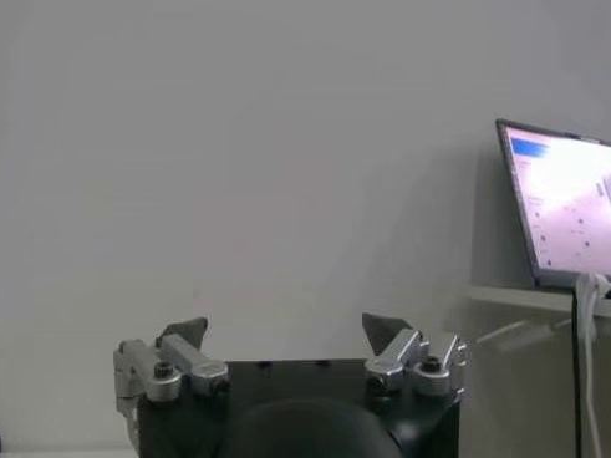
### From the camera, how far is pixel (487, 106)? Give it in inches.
27.2 in.

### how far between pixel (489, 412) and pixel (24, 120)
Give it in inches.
30.2 in.

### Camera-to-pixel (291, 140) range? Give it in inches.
22.3 in.

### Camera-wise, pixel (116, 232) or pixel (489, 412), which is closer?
Pixel (116, 232).

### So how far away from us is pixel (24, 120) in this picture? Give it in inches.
18.0 in.

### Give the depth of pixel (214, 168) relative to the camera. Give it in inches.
20.8 in.

